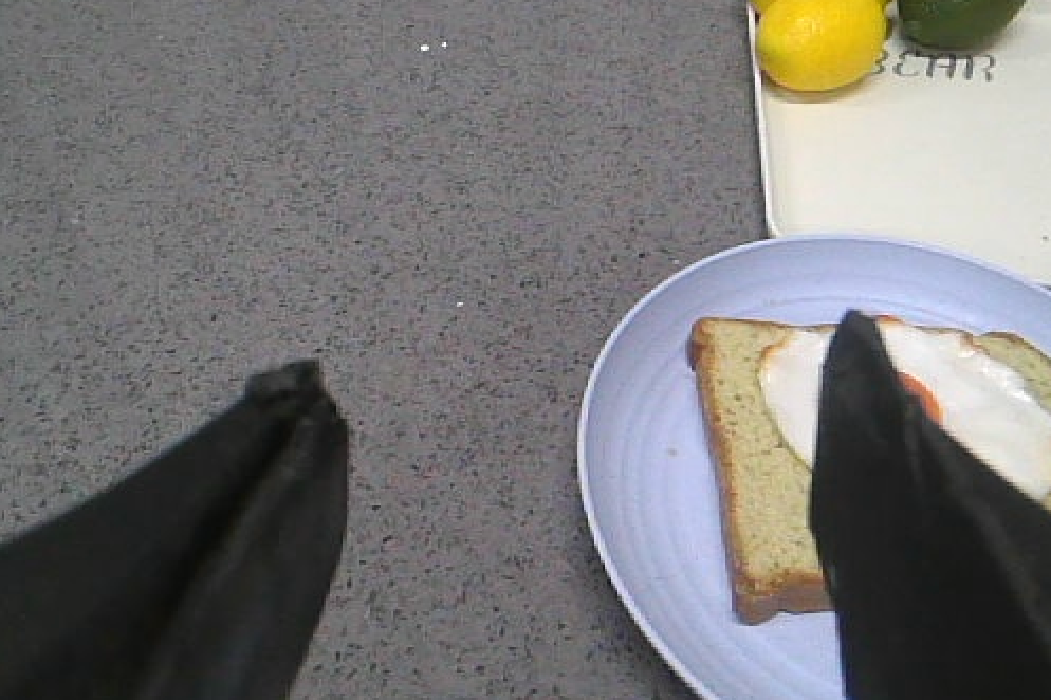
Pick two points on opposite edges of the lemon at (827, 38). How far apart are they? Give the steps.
Physical span ≈ 6.7 cm
Edge pixels: (758, 38), (884, 38)
Span in pixels = 884 - 758 = 126 px
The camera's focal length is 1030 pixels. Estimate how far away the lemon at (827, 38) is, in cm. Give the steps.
Distance = focal length · physical span / span in pixels = 1030 · 6.7 / 126 = 54.8 cm
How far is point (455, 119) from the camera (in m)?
0.543
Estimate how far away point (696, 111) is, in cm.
55.8
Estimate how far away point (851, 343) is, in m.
0.112
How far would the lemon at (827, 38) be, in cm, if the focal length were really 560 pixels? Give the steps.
Distance = focal length · physical span / span in pixels = 560 · 6.7 / 126 = 29.8 cm
